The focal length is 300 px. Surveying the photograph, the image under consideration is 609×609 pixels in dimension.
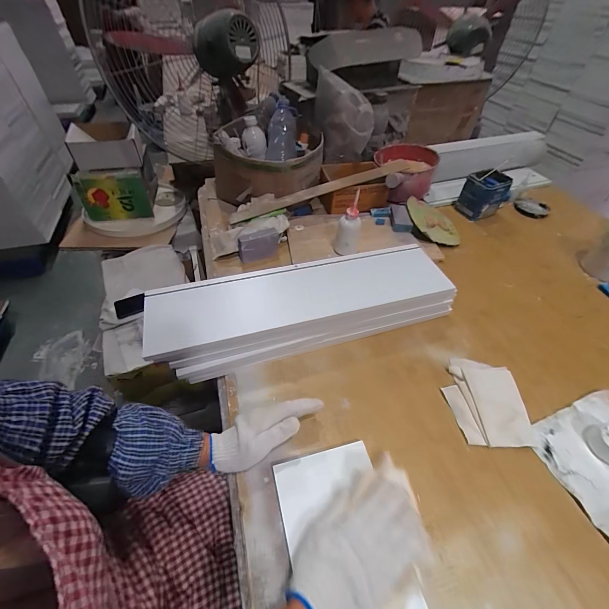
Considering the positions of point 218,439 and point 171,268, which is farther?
point 171,268

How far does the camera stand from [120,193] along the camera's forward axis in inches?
46.68

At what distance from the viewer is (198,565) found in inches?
16.24

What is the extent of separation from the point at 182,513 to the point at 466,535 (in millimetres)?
405

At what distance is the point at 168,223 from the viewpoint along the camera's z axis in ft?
4.125

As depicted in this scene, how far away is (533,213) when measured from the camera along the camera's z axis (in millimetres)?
960

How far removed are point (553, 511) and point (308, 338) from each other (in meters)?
0.436

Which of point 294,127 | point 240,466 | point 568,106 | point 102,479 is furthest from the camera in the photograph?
point 568,106

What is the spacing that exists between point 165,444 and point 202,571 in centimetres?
18.7

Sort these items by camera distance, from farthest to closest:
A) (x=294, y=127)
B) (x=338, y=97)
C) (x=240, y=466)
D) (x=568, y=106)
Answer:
1. (x=568, y=106)
2. (x=294, y=127)
3. (x=338, y=97)
4. (x=240, y=466)

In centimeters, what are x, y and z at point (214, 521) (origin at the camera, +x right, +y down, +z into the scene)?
(-13.7, 32.9, 45.9)

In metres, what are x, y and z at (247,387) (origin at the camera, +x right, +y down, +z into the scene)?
(-0.103, 0.149, 0.546)

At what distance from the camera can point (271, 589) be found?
366 mm

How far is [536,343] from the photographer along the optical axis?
635mm

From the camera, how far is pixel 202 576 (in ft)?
1.321

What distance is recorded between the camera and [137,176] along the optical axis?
1.171 metres

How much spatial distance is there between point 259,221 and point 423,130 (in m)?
0.773

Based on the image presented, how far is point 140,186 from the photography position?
1.181 meters

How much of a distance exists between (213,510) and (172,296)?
35.3cm

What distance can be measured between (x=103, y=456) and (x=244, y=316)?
0.292m

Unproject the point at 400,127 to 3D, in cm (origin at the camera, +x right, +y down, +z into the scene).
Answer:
(33.1, -60.9, 104.5)

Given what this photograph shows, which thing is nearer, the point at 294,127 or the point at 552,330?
the point at 552,330
